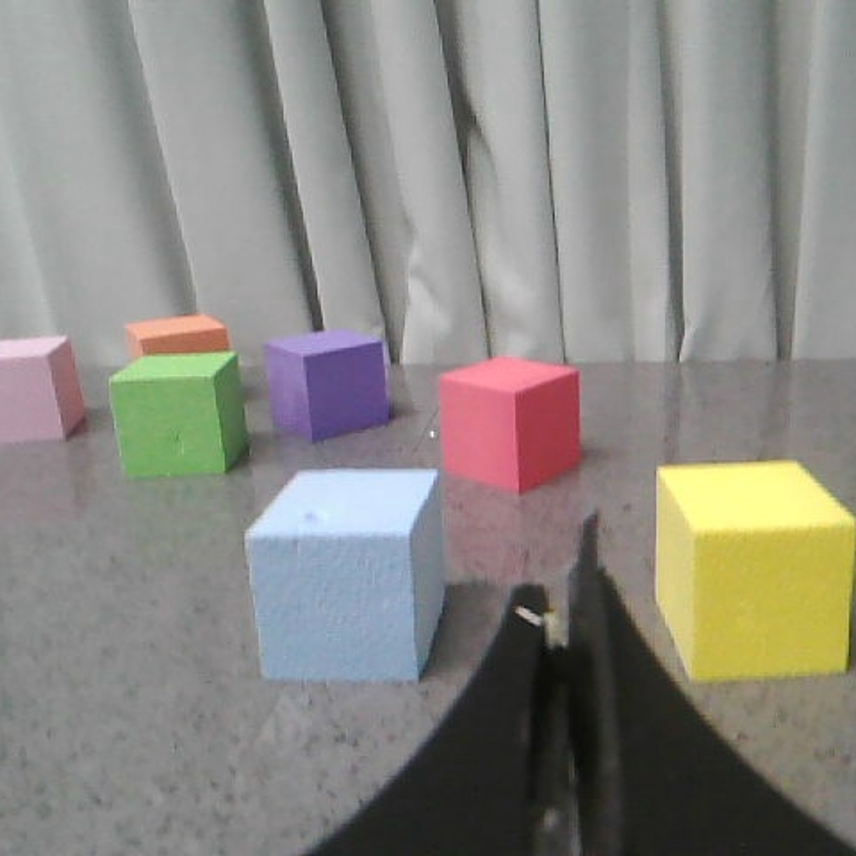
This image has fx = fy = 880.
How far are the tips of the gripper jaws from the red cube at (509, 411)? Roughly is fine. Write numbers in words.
Three hundred seventy-two millimetres.
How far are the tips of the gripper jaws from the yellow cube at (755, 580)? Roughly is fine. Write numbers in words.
Two hundred twelve millimetres.
